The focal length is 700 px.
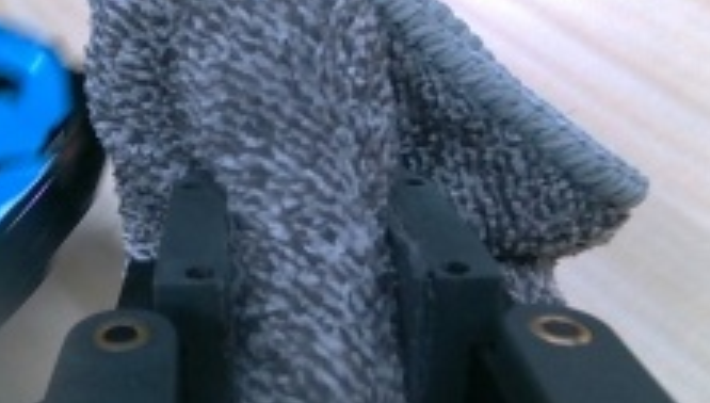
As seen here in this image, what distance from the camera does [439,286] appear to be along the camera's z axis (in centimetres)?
7.4

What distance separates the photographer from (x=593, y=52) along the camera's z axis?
0.688ft

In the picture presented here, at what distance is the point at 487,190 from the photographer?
102 millimetres

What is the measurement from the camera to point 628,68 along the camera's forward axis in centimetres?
20.6

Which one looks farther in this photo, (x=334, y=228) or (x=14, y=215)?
(x=14, y=215)

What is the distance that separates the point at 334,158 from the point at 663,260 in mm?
116

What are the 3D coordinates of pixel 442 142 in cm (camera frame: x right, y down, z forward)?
(1.2, -0.8, 10.0)

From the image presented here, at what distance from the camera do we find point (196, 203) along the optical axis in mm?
86

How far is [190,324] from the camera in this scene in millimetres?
69

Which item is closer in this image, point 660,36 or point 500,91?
point 500,91

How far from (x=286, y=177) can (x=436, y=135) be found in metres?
0.024

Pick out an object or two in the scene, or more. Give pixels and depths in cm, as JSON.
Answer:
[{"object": "grey cloth", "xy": [311, 100], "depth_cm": 9.0}]

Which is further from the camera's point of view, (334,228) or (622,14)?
(622,14)

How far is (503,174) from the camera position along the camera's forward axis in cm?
10.1

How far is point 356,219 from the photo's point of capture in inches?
3.40

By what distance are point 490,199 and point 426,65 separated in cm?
2.1

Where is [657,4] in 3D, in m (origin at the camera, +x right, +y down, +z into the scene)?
(0.087, -0.058, 0.219)

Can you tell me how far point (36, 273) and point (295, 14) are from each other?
0.244ft
